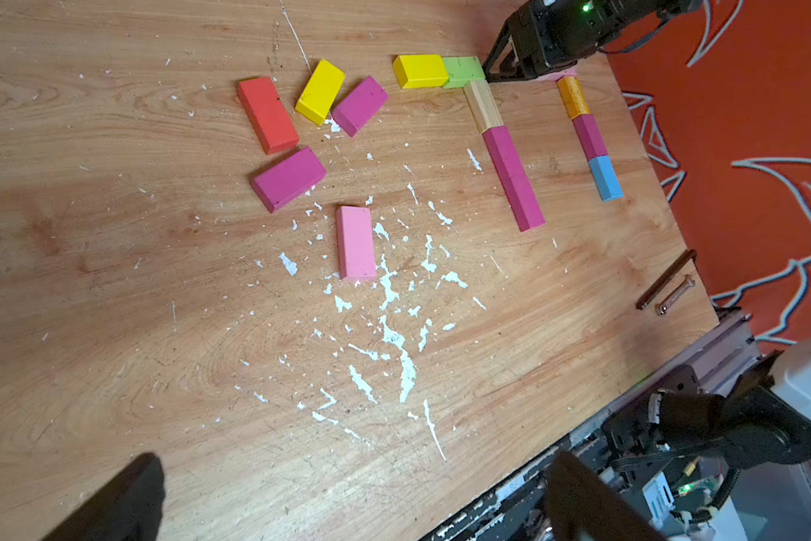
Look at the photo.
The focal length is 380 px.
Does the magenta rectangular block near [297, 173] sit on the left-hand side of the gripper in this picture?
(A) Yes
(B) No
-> (A) Yes
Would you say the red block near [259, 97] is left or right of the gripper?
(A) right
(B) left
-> (B) left
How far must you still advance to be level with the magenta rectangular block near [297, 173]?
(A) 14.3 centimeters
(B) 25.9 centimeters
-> (B) 25.9 centimeters
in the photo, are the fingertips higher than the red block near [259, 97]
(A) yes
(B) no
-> (B) no
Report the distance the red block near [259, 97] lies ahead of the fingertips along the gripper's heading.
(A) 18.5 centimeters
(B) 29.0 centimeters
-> (B) 29.0 centimeters
